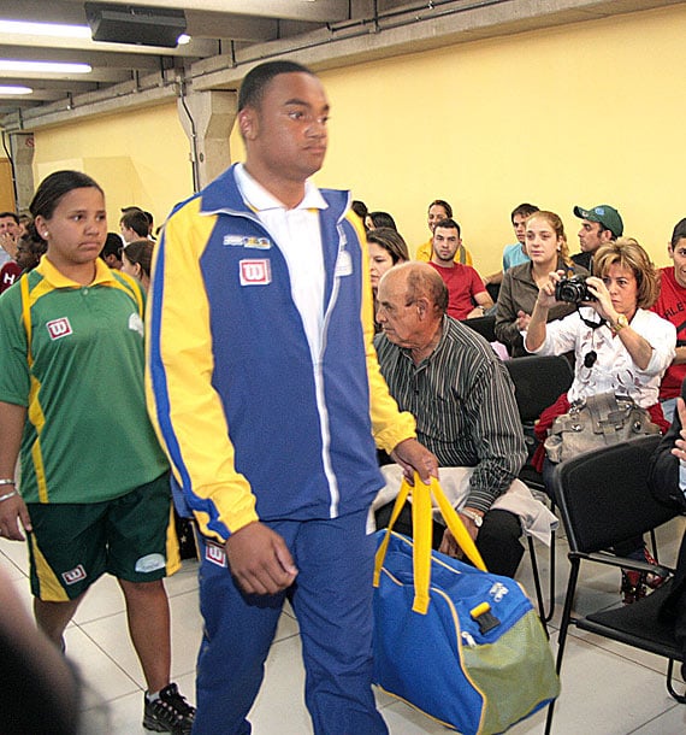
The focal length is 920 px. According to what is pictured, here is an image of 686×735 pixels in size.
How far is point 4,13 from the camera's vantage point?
7477mm

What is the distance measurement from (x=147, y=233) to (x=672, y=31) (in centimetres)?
370

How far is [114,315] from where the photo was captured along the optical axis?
7.72 feet

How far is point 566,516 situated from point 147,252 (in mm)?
2163

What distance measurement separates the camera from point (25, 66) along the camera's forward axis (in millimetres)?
10266

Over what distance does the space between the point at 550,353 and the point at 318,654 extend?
211 cm

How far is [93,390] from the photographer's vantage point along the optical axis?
7.57 feet

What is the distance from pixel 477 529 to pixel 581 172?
482 cm

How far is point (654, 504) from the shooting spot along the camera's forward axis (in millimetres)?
2539

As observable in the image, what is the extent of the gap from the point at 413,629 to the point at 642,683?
1047mm

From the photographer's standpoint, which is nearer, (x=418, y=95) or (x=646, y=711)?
(x=646, y=711)

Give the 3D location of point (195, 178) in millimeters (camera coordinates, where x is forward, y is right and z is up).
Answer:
(10875, -1746, 2231)

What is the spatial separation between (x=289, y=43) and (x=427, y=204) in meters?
2.12

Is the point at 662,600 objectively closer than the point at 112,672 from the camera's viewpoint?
Yes

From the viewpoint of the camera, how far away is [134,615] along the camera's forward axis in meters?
2.45

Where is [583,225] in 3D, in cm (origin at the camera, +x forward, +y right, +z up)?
(577, 151, 89)

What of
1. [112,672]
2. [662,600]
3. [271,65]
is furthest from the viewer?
[112,672]

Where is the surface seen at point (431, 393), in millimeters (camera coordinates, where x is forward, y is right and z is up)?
(2775, 267, -78)

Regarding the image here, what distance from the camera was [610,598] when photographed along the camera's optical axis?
327cm

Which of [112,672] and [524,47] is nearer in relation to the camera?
[112,672]

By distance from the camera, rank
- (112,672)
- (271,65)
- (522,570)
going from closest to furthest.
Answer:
(271,65), (112,672), (522,570)

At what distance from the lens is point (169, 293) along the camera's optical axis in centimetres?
166

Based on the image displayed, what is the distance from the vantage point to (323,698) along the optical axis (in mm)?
1823
